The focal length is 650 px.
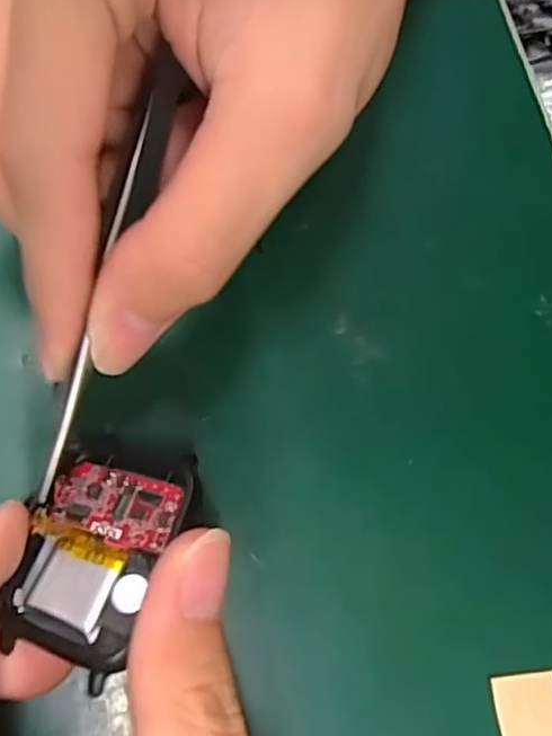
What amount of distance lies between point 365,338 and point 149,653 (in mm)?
94

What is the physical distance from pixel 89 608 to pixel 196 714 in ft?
0.099

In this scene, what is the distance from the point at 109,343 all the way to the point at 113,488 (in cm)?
3.4

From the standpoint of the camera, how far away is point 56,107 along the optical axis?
110mm

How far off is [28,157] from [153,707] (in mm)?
98

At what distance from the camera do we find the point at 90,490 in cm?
14.7

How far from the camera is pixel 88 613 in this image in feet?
0.432

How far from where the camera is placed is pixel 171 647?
12.0cm

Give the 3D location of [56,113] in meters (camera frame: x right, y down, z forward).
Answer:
(-0.041, -0.047, 0.110)

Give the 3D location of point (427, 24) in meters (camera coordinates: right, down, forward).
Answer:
(0.038, -0.090, 0.167)

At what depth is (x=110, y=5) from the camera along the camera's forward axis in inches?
4.19

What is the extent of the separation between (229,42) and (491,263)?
10.1 cm

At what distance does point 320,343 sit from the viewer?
17.7 cm

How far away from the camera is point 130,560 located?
136 millimetres

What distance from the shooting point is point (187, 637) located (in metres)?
0.122

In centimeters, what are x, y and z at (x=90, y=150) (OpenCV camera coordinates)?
(-3.6, -4.2, 11.6)

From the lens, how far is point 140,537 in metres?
0.139
